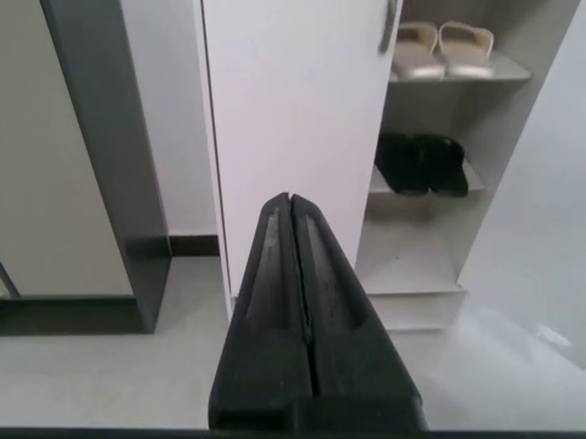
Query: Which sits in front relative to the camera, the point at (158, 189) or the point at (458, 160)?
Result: The point at (458, 160) is the nearer one.
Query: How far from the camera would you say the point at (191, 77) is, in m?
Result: Maybe 0.893 m.
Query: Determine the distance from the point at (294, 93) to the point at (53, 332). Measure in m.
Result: Roughly 0.827 m in a straight line.
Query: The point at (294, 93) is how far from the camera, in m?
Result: Depth: 0.628 m.
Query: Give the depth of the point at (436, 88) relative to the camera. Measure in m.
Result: Somewhere near 0.957 m.
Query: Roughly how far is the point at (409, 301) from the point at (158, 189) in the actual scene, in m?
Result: 0.699 m
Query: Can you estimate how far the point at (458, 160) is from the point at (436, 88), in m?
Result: About 0.190 m apart.
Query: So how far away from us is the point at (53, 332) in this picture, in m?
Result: I'd estimate 0.955 m.
